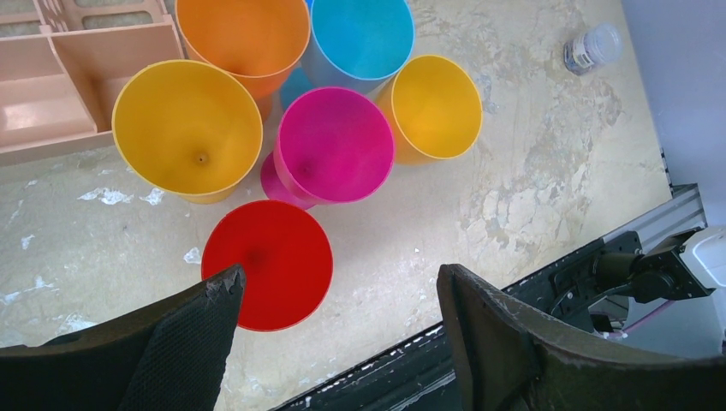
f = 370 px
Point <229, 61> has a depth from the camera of 321 millimetres.
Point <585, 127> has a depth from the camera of 584 millimetres.
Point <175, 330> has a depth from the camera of 94 millimetres.
